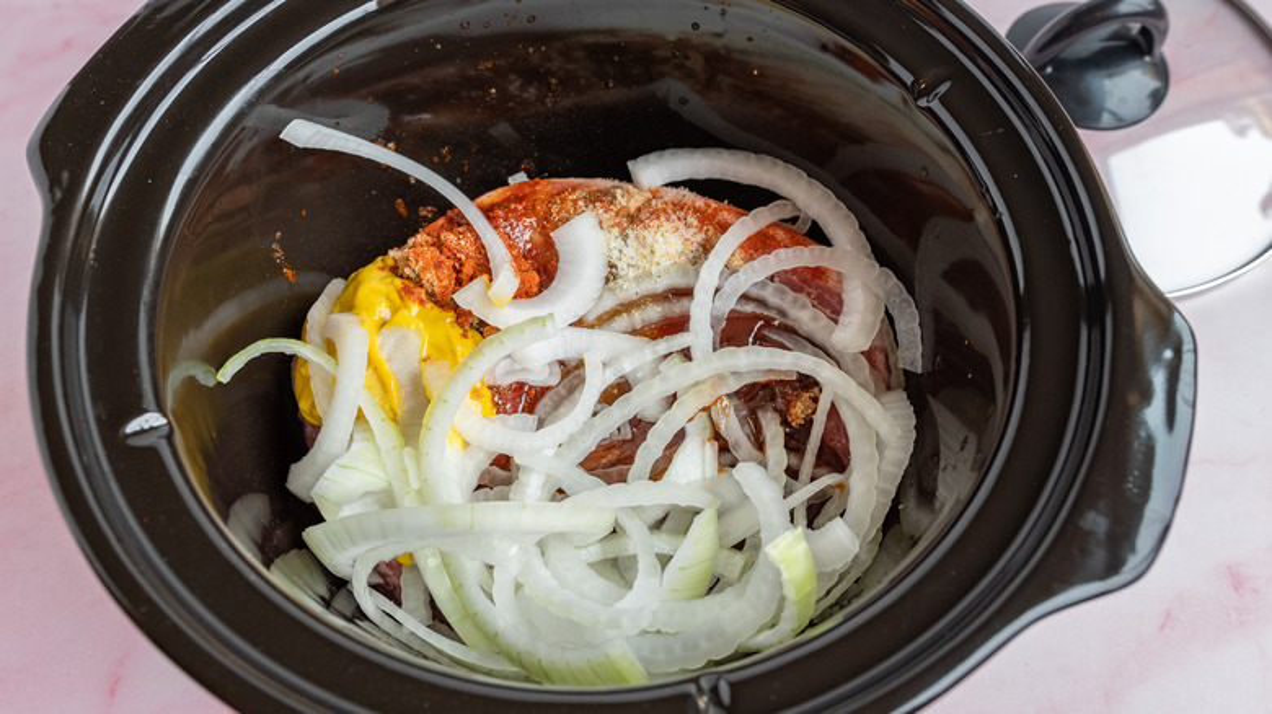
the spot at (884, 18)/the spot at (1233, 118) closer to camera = spot at (884, 18)
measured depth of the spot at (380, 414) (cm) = 38.7
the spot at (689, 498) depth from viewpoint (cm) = 37.4
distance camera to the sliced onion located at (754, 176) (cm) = 42.1
